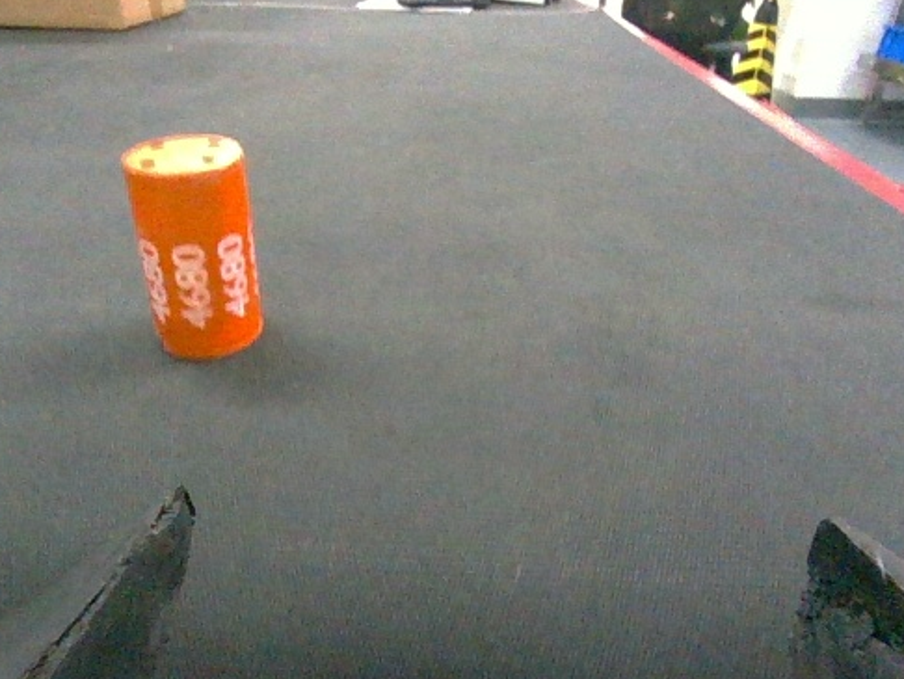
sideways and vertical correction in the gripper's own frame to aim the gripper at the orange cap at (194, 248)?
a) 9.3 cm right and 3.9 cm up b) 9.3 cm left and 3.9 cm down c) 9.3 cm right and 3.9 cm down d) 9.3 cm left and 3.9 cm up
b
